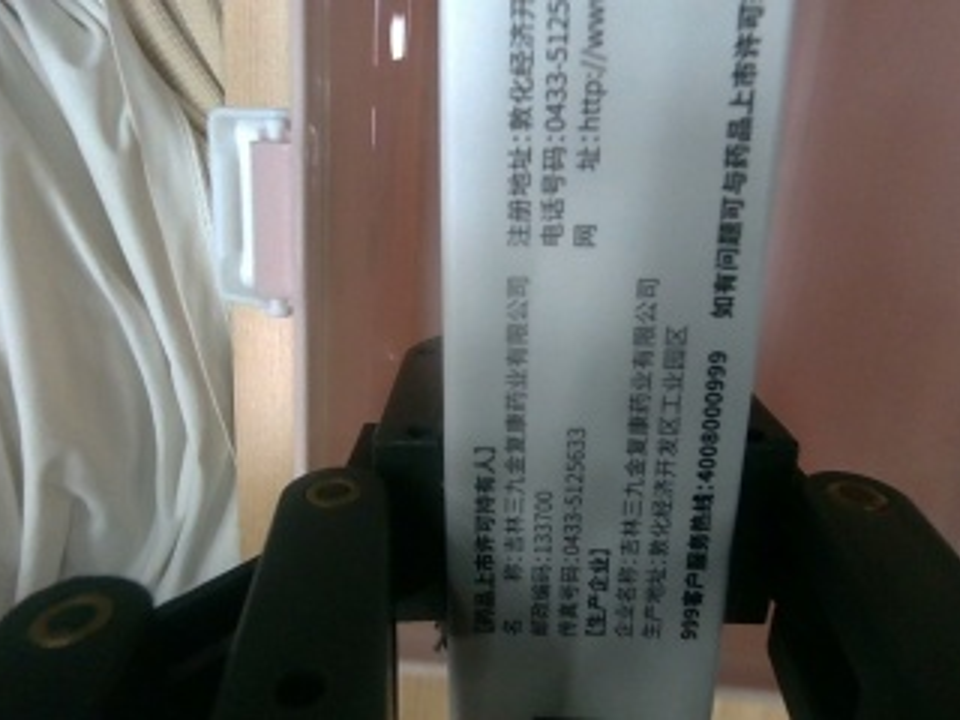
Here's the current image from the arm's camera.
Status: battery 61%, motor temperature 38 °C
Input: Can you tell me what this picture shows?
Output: A black gripper is at a white package printed with Chinese text, above a pink plastic container with a white latch, with a wooden surface and pale cloth to the left.
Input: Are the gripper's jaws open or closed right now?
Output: The gripper looks partly open, with its jaws on either side of a white printed package.
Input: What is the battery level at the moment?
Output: The battery is at 61%.
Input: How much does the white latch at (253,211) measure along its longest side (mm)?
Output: Around 40 millimeters.
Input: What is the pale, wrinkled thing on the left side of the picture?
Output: A piece of light-coloured fabric
